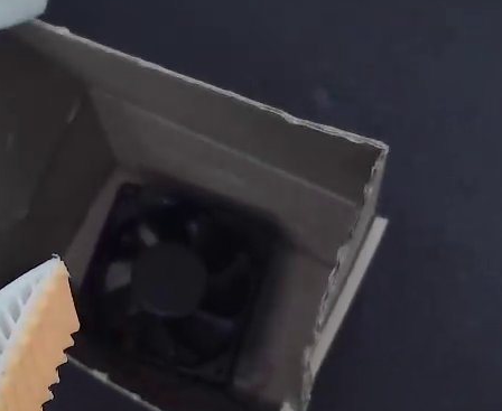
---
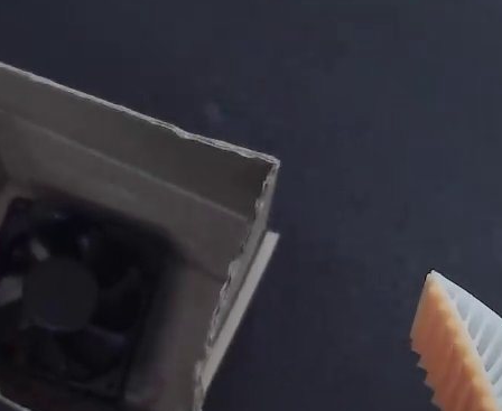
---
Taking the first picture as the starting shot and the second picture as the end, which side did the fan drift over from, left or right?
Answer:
Right
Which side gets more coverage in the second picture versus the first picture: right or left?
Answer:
Right
